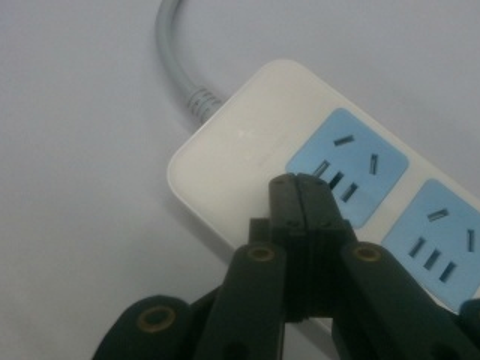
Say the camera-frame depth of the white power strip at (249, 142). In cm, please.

11.9 centimetres

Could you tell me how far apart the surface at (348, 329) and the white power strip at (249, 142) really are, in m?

0.071 metres

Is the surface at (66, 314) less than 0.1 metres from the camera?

no

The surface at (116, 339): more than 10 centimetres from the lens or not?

no

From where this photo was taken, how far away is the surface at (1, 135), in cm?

15.4 centimetres

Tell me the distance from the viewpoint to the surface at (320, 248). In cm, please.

7.7 centimetres

